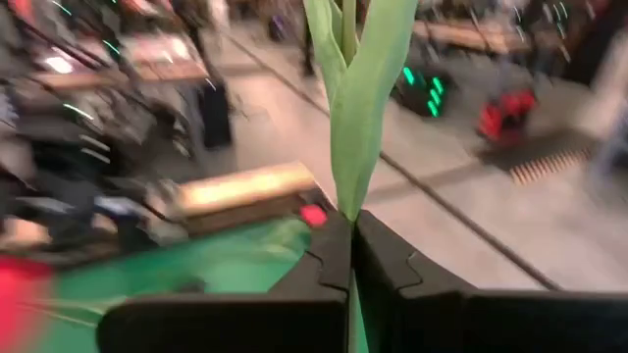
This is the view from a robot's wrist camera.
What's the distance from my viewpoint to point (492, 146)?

2.75 metres.

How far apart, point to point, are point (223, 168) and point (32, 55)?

1.23 metres.

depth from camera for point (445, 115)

3.34 metres.

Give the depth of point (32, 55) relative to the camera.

1.56 metres.

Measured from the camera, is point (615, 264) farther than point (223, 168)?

No.

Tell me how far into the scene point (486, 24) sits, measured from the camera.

2.97 metres.

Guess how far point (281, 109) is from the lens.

3.48 metres.

